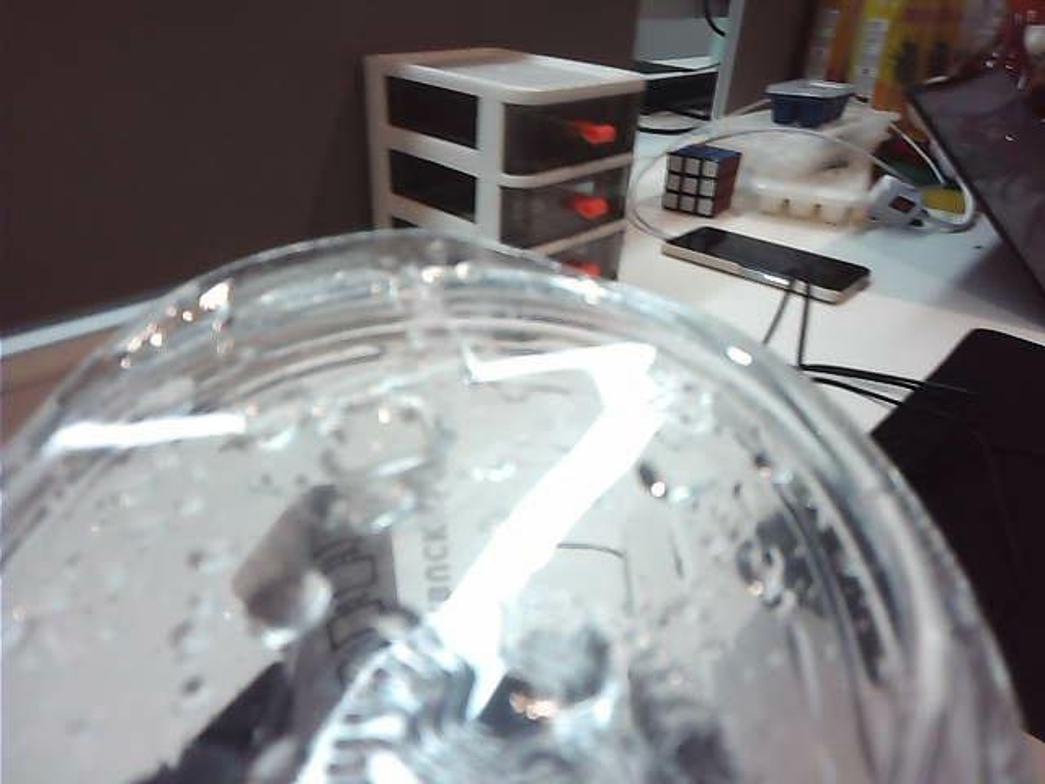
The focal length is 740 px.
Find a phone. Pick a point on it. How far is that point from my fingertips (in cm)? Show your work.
Where the fingertips would meet: at (464, 690), depth ≈ 9.5 cm
Phone: at (756, 260), depth ≈ 63.5 cm
Forward = object depth − fingertip depth = 63.5 − 9.5 = 54.0 cm
Right of the fingertips ≈ 19.8 cm
Down from the fingertips ≈ -15.2 cm
Straight-line distance = √(forward² + right² + down²) = √(54.0² + 19.8² + (-15.2)²) = 59.5 cm
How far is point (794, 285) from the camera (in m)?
0.599
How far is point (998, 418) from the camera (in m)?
0.435
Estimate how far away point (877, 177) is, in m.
0.847
